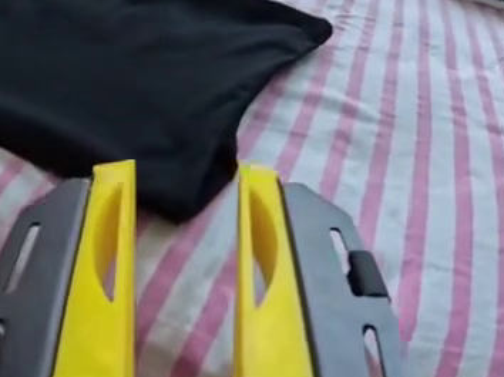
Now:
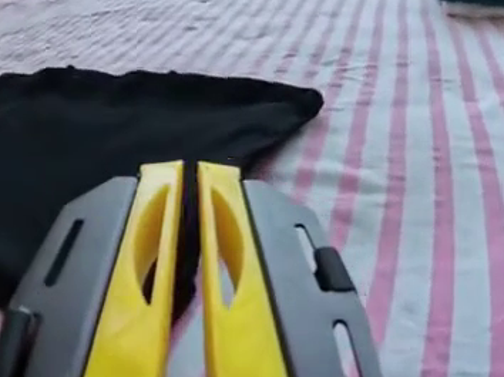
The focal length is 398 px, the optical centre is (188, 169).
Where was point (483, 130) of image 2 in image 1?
[459, 93]
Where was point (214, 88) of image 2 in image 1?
[233, 3]
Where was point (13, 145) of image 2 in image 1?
[26, 27]
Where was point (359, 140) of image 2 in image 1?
[358, 78]
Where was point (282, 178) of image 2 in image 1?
[293, 97]
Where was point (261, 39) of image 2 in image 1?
out of view
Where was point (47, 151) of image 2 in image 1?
[65, 37]
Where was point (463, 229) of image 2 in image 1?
[436, 164]
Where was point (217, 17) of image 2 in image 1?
out of view
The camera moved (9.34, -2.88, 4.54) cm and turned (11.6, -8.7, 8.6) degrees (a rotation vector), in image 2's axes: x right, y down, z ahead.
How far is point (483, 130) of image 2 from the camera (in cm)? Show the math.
Match in image 1: (459, 93)
Lens distortion: too large to triangulate
Depth ≈ 39.0 cm
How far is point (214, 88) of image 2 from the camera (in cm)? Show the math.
Match in image 1: (233, 3)
Lens distortion: too large to triangulate
Depth ≈ 57.3 cm
